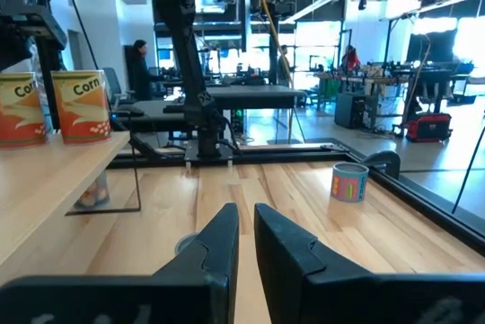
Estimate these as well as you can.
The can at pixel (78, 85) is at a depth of 0.38 m.
